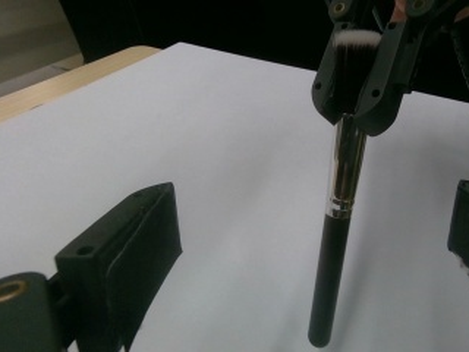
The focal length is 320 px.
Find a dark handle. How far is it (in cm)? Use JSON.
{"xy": [336, 225], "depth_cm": 13.6}
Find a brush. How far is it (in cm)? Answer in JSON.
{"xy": [355, 41], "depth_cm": 12.3}
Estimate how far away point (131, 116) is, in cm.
36.8
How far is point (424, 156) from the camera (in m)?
0.34
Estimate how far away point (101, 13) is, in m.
1.17
